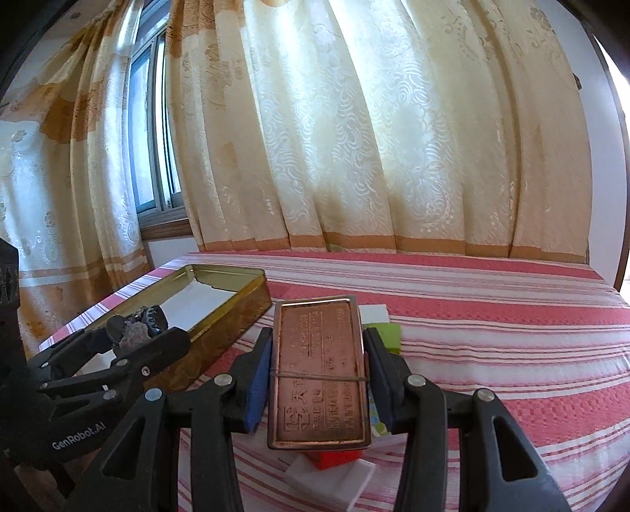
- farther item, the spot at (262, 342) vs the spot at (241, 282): the spot at (241, 282)
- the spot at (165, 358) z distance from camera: 10.9 cm
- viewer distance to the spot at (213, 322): 24.3 cm
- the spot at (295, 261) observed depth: 51.4 cm
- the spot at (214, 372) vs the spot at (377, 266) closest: the spot at (214, 372)
